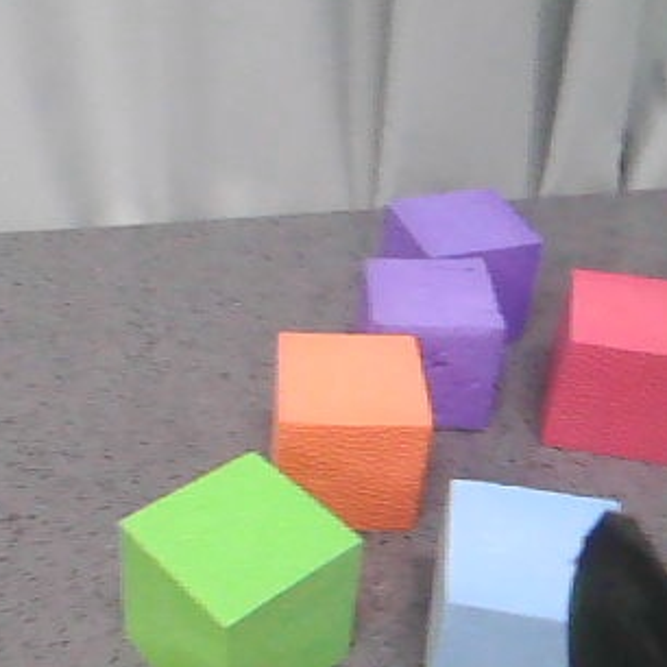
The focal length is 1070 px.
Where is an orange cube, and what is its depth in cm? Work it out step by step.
Location: (354, 415)
Edges: (273, 429), (432, 432)
Size in pixels = sqrt((432 - 273)^2 + (432 - 429)^2) = 159 px
Physical size ≈ 6.2 cm
Distance = focal length * physical size / size in pixels = 1070 * 6.2 / 159 = 41.7 cm
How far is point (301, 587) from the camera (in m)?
0.35
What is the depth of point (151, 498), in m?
0.47
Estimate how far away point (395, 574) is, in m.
0.43
